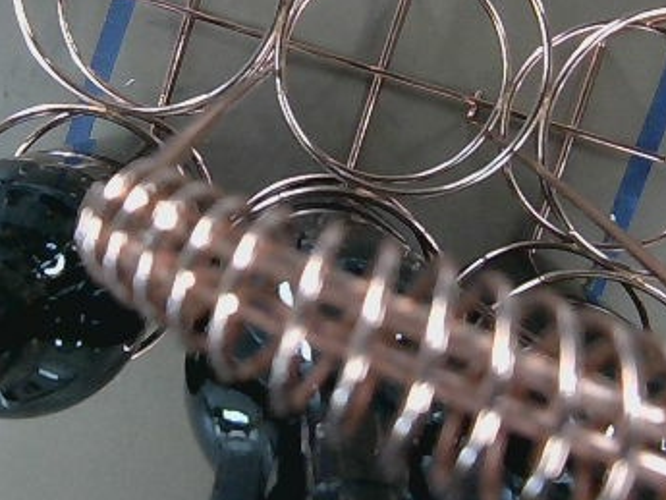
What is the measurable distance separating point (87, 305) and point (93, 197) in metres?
0.15

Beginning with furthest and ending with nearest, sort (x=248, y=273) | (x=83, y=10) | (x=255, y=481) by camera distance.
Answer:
(x=83, y=10)
(x=255, y=481)
(x=248, y=273)

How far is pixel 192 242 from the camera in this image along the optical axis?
0.08m

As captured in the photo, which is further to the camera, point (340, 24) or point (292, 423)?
point (340, 24)

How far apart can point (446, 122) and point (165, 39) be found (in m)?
0.13

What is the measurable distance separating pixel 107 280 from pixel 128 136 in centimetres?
32.1

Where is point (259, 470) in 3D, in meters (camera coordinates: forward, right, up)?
(0.152, -0.012, -0.036)

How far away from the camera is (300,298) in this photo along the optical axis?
7.9 cm

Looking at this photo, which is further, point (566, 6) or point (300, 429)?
point (566, 6)

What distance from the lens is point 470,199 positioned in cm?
39.6

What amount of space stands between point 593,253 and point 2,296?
264 millimetres

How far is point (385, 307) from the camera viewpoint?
80mm

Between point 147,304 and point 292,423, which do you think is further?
point 292,423

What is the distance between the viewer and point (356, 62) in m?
0.38

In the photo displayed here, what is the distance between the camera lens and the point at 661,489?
0.290 ft

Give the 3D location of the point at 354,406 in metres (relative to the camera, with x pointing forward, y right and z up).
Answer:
(0.151, 0.003, -0.026)

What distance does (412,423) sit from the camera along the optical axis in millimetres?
158

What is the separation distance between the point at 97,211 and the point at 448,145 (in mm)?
323

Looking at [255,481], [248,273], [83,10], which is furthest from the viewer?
[83,10]

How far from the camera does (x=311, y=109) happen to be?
1.281ft

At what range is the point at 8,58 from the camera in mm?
385

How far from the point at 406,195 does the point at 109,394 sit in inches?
6.41

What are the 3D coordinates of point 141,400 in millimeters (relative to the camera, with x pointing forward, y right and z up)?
(411, -87, -69)
